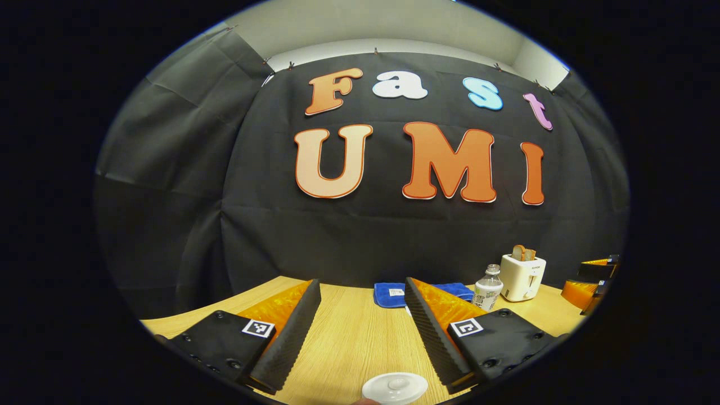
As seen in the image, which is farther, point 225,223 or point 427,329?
point 225,223

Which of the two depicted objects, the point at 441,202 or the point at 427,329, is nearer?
the point at 427,329

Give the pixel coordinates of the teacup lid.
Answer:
(395, 388)

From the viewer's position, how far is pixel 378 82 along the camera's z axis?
0.66 meters

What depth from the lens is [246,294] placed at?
454mm

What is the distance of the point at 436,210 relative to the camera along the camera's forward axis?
61.1cm

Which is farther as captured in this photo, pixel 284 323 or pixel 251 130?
pixel 251 130

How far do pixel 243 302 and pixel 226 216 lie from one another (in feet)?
1.50

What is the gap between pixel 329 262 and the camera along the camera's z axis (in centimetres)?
68.6

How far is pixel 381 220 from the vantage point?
0.65 meters

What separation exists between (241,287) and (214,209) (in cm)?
45.5

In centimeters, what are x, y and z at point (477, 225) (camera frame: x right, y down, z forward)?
(43.6, 8.2, 56.8)

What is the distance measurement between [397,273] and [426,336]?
61.4cm

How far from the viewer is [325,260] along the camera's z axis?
689 mm

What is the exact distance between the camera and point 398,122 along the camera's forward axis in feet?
2.10

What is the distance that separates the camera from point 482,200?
0.56m

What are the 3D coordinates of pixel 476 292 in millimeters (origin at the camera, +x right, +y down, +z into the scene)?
(231, 194, 266)

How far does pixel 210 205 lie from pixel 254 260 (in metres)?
0.35
